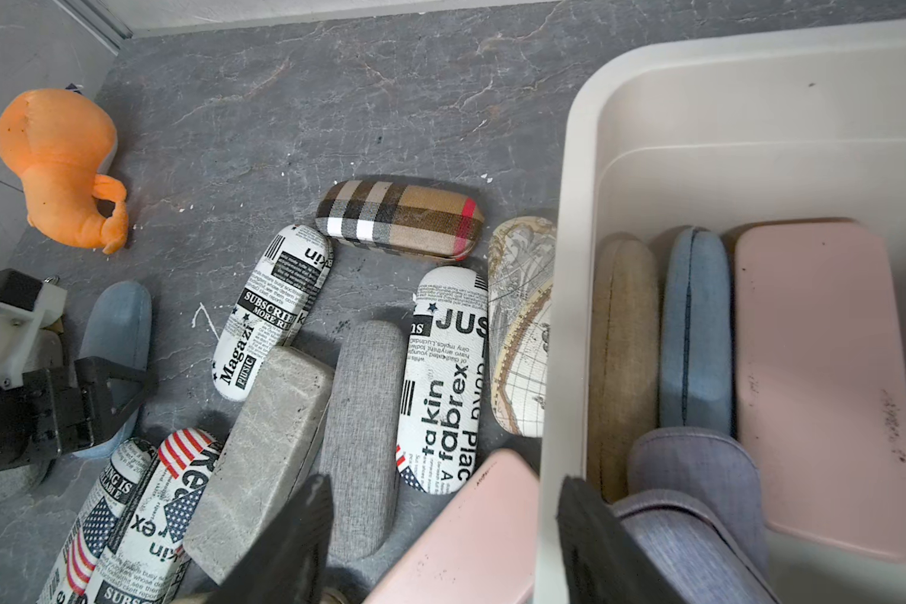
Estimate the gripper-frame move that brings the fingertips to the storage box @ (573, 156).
right 52 mm, then up 51 mm, then forward 113 mm
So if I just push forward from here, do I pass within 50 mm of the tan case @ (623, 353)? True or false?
false
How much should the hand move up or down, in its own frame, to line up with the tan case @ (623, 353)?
down 62 mm
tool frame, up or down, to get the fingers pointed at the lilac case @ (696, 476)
down
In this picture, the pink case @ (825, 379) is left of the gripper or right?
right
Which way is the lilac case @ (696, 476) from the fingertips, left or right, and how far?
right 118 mm
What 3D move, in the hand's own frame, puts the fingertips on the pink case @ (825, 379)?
right 200 mm, then down 57 mm, then forward 105 mm
